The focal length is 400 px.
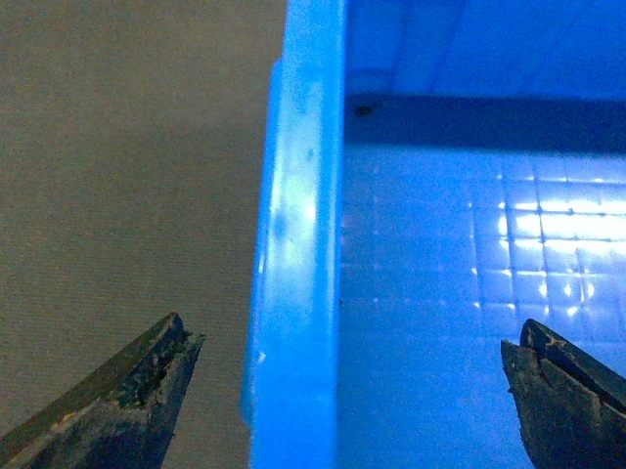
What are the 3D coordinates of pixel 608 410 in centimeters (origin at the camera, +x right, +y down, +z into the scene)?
(5.2, 3.1, 7.2)

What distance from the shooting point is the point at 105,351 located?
235 millimetres

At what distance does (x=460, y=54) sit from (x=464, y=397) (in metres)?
0.208

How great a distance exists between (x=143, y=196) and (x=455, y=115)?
22.5 centimetres

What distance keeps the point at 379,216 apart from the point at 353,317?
0.068 metres

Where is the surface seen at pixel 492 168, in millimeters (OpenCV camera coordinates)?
(117, -52, 272)

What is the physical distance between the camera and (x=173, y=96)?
0.299m

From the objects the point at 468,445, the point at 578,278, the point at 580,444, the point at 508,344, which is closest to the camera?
the point at 580,444

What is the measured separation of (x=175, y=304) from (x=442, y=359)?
0.539ft

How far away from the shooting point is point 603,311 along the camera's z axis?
0.794 feet

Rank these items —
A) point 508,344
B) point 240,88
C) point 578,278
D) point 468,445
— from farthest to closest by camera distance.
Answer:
point 240,88 > point 578,278 > point 468,445 > point 508,344

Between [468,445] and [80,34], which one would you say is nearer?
[468,445]

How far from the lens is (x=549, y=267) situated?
0.251 metres

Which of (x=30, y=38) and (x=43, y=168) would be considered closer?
(x=43, y=168)

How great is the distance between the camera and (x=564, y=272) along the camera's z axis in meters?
0.250

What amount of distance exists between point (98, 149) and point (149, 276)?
0.348ft

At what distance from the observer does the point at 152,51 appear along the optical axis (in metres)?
0.315

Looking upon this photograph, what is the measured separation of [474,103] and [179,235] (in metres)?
0.227

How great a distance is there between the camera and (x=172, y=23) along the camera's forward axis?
32.6 cm

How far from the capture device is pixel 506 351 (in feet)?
0.345

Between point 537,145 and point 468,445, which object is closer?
point 468,445

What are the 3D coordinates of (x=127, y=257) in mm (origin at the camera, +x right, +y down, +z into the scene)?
(-125, 9, 254)

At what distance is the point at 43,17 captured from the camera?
325 millimetres
